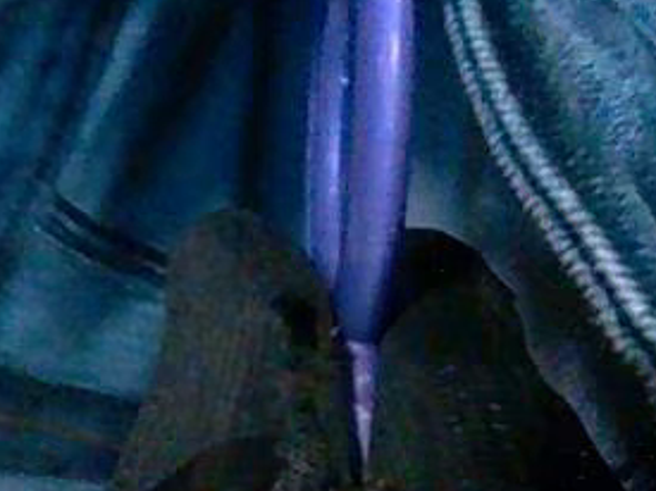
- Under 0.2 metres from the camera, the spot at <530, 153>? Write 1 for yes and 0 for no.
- 1
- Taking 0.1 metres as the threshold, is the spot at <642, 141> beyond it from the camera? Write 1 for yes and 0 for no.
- 0
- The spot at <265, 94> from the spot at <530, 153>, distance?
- 0.076 metres
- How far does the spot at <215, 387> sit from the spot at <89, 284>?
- 0.088 metres
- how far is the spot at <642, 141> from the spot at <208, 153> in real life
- 0.085 metres
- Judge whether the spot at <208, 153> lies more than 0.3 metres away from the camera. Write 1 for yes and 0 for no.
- 0
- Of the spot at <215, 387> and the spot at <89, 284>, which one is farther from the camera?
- the spot at <89, 284>
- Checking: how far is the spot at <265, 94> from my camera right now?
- 0.150 metres
